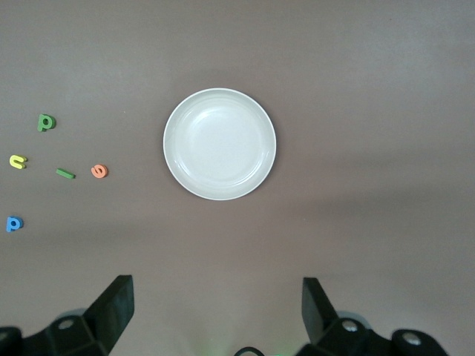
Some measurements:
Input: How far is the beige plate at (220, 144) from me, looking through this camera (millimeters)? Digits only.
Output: 520
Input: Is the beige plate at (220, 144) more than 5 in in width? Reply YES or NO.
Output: YES.
